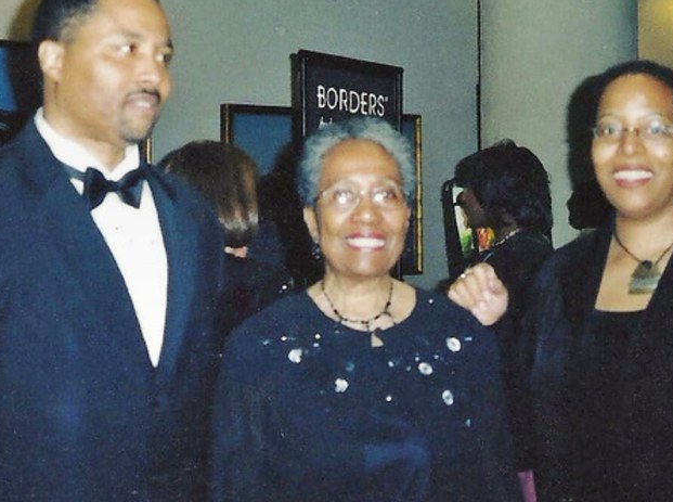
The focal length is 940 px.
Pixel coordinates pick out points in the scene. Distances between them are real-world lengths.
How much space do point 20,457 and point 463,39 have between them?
5.78 meters

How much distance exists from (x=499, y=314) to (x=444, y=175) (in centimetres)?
480

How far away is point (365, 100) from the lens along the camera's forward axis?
3187mm

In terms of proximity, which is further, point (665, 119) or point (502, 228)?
point (502, 228)

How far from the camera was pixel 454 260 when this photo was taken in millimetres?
6096

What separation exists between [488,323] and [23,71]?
3.46 meters

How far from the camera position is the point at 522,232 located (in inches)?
125

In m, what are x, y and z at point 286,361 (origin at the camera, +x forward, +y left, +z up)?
(1.81, 0.10, -0.21)

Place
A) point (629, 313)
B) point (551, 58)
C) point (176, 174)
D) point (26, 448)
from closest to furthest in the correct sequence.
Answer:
point (26, 448) < point (629, 313) < point (176, 174) < point (551, 58)

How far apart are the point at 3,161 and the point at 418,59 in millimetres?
5202

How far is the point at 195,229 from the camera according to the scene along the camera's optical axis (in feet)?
6.45

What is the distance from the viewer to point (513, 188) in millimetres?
3224

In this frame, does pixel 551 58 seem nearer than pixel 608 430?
No

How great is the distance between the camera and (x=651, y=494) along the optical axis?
1879 mm

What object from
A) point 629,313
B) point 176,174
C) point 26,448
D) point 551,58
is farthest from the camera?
point 551,58

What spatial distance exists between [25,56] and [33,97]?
25 cm

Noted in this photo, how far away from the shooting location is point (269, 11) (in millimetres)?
5873

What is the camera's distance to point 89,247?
5.74ft

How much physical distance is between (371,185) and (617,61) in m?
3.30

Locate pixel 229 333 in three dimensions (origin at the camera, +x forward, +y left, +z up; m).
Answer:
(2.06, 0.23, -0.18)

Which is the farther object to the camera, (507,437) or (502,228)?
(502,228)

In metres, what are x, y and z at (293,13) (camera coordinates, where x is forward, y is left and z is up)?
(5.99, 0.27, 1.50)

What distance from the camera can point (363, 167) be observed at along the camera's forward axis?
6.33ft
